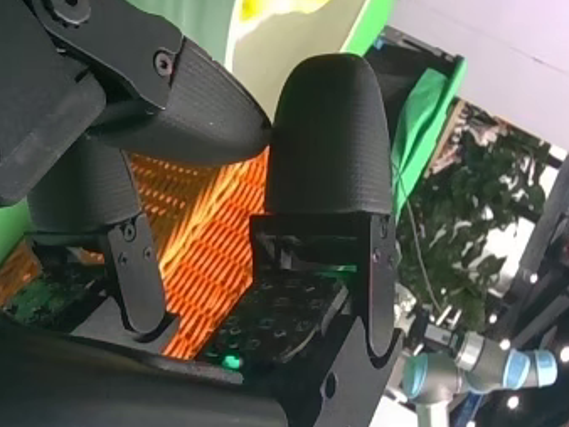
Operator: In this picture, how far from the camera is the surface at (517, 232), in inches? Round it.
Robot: 186 in
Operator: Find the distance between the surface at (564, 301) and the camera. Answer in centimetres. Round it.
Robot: 565 cm
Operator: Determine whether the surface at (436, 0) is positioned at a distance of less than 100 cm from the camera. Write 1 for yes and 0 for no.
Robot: 0
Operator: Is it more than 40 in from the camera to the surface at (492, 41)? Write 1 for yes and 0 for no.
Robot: 1
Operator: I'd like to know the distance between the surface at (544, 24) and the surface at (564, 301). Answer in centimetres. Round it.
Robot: 396 cm
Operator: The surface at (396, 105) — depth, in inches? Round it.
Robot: 48 in
